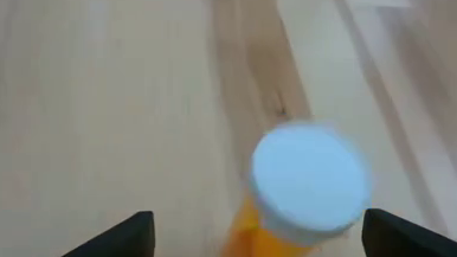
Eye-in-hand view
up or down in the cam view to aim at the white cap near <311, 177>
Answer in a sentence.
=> Head up to aim at the white cap near <311, 177>.
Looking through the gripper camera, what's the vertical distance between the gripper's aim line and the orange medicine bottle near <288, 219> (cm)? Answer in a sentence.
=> Shift 1.8 cm up to line up.
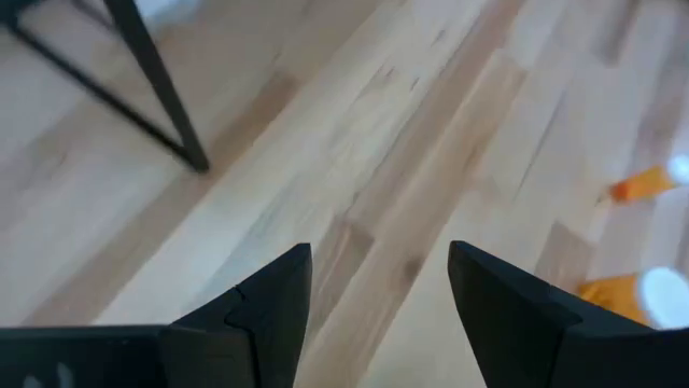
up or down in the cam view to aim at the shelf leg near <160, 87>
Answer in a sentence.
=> Head up to aim at the shelf leg near <160, 87>.
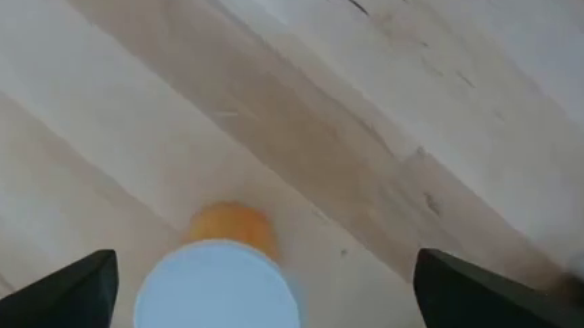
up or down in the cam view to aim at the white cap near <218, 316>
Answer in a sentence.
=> Head down to aim at the white cap near <218, 316>.
